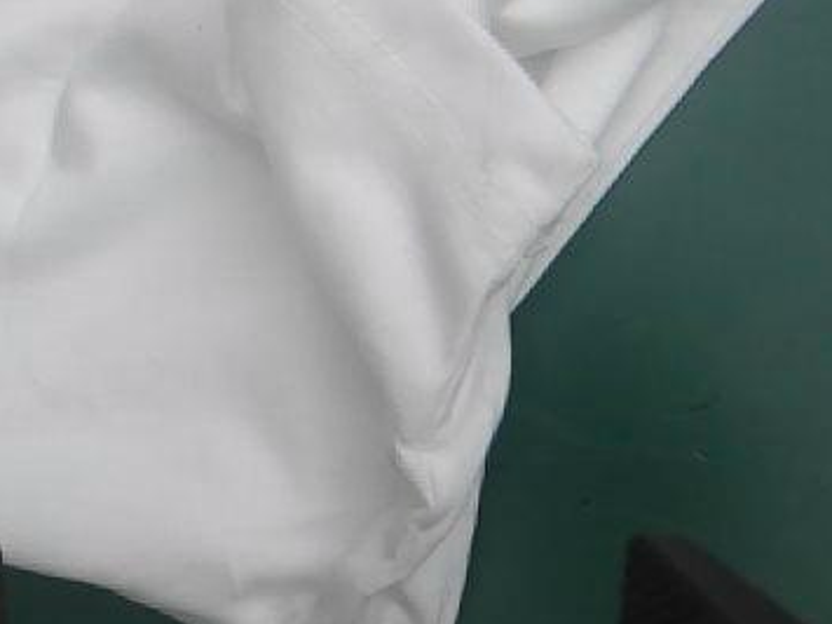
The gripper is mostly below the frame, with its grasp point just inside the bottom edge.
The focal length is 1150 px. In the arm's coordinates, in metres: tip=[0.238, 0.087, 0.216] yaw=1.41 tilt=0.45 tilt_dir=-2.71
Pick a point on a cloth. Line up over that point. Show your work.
Cloth: at (78, 184)
Going straight down, the gripper lands at: (431, 492)
Offset right in the picture ≈ -0.091 m
Offset up in the picture ≈ 0.063 m
Picture right, in the arm's axes = (cos(yaw), sin(yaw)) = (cos(1.41), sin(1.41)) = (0.160, 0.987)
Picture up, in the arm's axes = (-sin(yaw), cos(yaw)) = (-0.987, 0.160)
Move = offset right × picture right + offset up × picture up = -0.091 × (0.160, 0.987) + 0.063 × (-0.987, 0.160) = (-0.077, -0.080) m
Goal = tip + move = (0.238, 0.087) + (-0.077, -0.080) = (0.161, 0.007) m
Distance to move = √((-0.077)² + (-0.080)²) = 0.111 m
Already lined up (within 0.02 m)? 0.111 ≥ 0.02, so no
